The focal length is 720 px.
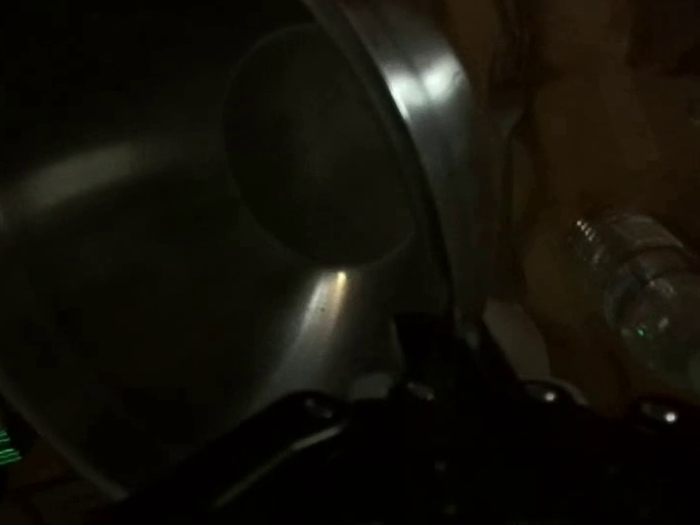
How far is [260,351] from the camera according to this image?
0.272 m

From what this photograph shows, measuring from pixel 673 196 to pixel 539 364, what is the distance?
0.164m

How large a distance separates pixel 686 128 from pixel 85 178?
1.383ft

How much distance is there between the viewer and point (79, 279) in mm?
266

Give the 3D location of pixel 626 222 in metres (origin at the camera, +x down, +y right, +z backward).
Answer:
(-0.027, 0.190, -0.509)

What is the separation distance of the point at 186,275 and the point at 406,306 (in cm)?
9.0

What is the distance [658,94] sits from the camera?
19.94 inches

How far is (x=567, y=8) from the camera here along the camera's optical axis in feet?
1.597

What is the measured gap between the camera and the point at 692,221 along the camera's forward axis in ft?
1.787

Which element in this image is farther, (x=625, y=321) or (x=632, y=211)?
(x=632, y=211)

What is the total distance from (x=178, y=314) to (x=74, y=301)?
3.9 centimetres

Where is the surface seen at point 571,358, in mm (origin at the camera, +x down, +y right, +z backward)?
(79, 181, -599)

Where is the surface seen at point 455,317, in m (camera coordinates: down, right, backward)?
(0.011, 0.022, -0.150)

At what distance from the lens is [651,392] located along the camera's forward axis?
613 millimetres

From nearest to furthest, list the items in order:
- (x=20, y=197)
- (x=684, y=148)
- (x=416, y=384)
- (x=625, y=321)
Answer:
(x=416, y=384)
(x=20, y=197)
(x=625, y=321)
(x=684, y=148)

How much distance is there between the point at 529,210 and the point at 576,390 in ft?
0.556

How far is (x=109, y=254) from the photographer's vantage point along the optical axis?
269 millimetres

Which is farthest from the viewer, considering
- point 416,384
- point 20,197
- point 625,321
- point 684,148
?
point 684,148

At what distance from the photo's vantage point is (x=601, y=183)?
534mm

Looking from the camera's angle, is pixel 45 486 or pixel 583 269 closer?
pixel 583 269

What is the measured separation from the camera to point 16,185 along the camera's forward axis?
249 mm

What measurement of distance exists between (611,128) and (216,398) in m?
0.372

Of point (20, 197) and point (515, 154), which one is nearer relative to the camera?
point (20, 197)
